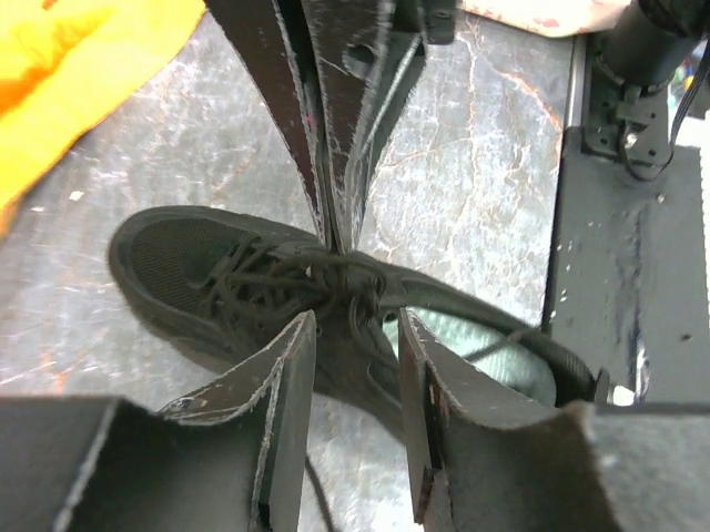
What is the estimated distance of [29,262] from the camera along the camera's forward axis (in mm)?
299

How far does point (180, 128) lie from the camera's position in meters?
0.346

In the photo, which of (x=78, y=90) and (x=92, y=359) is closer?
(x=92, y=359)

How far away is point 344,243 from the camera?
0.164 meters

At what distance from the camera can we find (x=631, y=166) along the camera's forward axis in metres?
0.344

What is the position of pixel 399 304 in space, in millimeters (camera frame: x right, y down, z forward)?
(17, 17, 197)

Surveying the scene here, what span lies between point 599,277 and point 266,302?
0.247 metres

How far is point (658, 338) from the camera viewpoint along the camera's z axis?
0.301 m

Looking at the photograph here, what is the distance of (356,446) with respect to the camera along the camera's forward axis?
269 millimetres

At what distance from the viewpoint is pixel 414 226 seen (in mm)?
326

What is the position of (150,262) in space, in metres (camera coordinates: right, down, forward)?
(-0.115, -0.003, 0.236)

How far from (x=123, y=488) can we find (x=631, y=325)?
13.47 inches

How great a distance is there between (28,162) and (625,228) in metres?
0.445

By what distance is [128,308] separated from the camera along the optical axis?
292mm

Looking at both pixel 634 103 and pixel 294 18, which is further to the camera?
pixel 634 103

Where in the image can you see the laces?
(279,278)

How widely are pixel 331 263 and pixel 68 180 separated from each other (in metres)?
0.245

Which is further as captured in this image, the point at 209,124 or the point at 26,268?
the point at 209,124
